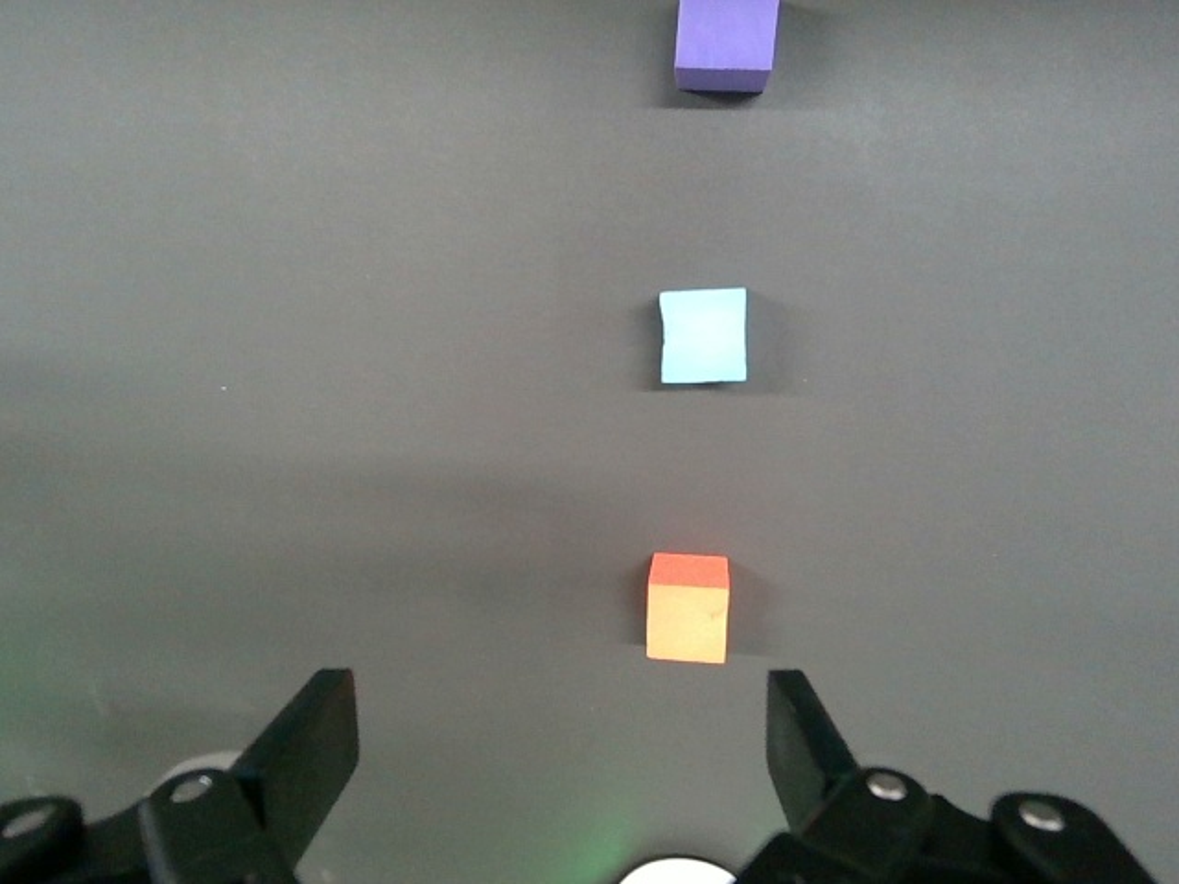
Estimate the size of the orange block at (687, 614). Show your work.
Physical size ~ 8.3 cm
Edge pixels: (685, 659), (690, 554)
Size in the image = sqrt((690 - 685)**2 + (659 - 554)**2) = 105 px
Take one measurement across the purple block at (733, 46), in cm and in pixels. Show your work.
Physical size ~ 6.0 cm
Edge pixels: (677, 46), (774, 46)
Size in the image = 774 - 677 = 97 px
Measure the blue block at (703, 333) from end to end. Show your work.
Physical size ~ 6.5 cm
Edge pixels: (703, 290), (705, 382)
Size in the image = sqrt((705 - 703)**2 + (382 - 290)**2) = 92 px
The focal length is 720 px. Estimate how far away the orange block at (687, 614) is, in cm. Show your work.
Distance from the camera = focal length * physical size / size in the image = 720 * 8.3 / 105 = 56.9 cm
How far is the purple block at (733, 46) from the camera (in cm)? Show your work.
Distance from the camera = focal length * physical size / size in the image = 720 * 6.0 / 97 = 44.5 cm
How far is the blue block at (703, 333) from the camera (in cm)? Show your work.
Distance from the camera = focal length * physical size / size in the image = 720 * 6.5 / 92 = 50.9 cm
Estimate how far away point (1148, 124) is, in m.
0.467
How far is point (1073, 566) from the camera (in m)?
0.543
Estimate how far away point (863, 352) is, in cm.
52.9
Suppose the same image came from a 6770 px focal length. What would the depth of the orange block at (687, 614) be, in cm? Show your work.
Distance from the camera = focal length * physical size / size in the image = 6770 * 8.3 / 105 = 535.2 cm
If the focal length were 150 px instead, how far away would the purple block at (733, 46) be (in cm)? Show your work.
Distance from the camera = focal length * physical size / size in the image = 150 * 6.0 / 97 = 9.3 cm
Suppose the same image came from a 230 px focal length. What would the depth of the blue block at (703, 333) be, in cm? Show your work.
Distance from the camera = focal length * physical size / size in the image = 230 * 6.5 / 92 = 16.2 cm
